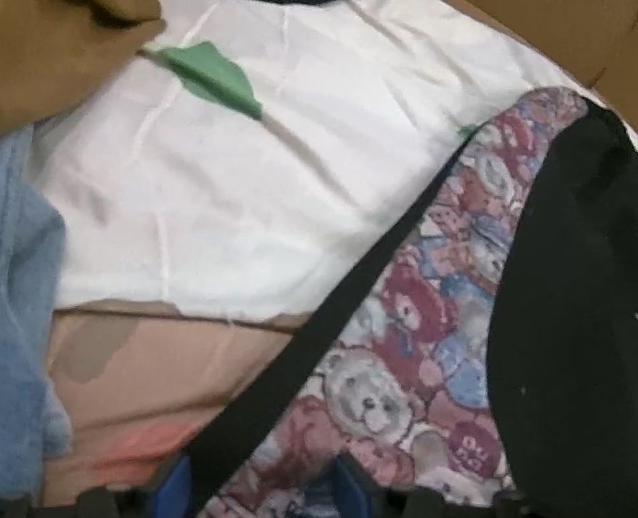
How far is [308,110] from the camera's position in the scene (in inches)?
10.85

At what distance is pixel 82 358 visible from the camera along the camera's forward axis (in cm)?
15.3

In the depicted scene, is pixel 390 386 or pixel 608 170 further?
pixel 608 170

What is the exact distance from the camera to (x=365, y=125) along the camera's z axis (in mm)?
291

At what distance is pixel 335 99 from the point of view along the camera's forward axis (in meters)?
0.294

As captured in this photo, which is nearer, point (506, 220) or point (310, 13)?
point (506, 220)

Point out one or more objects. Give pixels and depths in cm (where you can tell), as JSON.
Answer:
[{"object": "black band", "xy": [317, 340]}, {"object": "woven teddy-bear fabric", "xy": [388, 361], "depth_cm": 18.2}, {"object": "smooth cream sheet", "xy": [264, 165], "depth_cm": 23.9}]

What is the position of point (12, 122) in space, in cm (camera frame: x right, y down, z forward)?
(-11.4, -5.8, 15.4)

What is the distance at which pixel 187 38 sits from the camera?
27.4 cm

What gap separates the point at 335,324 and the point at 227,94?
5.68 inches

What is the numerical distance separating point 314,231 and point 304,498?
12.3 cm

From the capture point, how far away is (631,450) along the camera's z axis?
0.736ft

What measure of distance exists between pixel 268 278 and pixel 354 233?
0.054 metres

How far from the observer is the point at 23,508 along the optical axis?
7.0 centimetres

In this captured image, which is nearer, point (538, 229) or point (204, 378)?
point (204, 378)

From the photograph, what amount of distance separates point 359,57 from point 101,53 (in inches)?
7.44

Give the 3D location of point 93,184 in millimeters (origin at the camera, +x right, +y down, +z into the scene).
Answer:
(-101, -37, 202)

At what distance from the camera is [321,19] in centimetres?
35.0
